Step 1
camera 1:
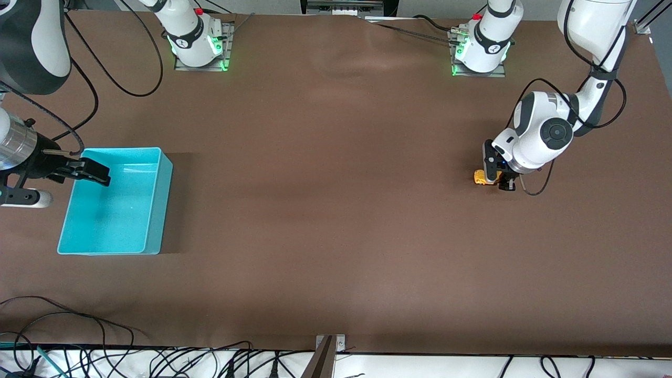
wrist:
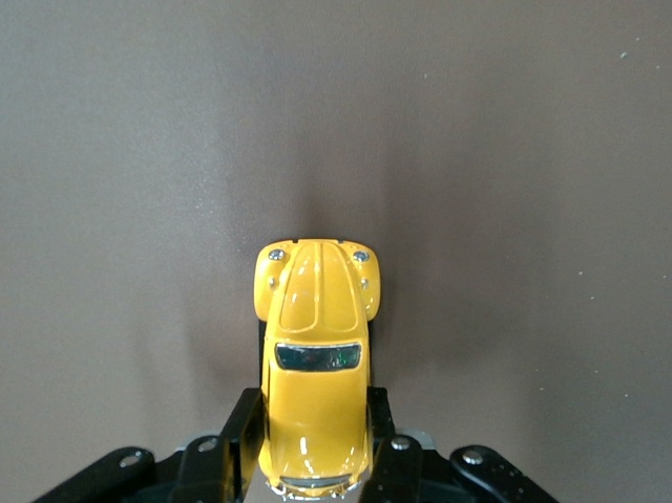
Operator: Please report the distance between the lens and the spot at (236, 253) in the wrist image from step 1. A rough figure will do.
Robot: About 0.16 metres
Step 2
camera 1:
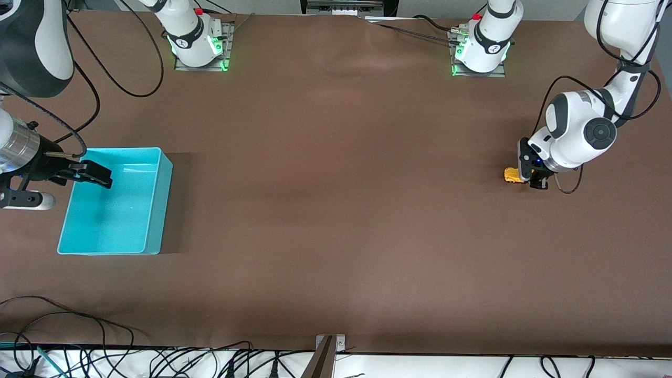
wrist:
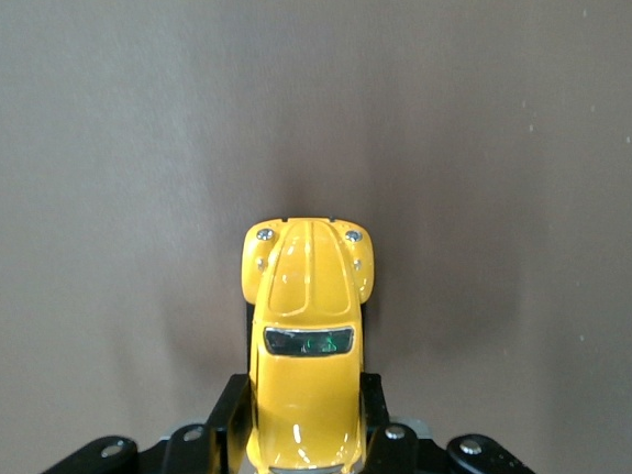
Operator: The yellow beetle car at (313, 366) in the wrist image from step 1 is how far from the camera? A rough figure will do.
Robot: About 0.14 metres
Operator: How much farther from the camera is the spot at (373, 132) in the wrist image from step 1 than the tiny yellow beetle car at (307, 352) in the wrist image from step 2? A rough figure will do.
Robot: 0.02 metres
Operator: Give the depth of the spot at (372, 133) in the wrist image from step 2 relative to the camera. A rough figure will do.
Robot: About 0.16 metres
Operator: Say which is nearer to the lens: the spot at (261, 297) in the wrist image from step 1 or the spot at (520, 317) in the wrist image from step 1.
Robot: The spot at (261, 297) in the wrist image from step 1
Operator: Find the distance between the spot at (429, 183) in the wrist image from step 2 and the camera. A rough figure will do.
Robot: About 0.16 metres
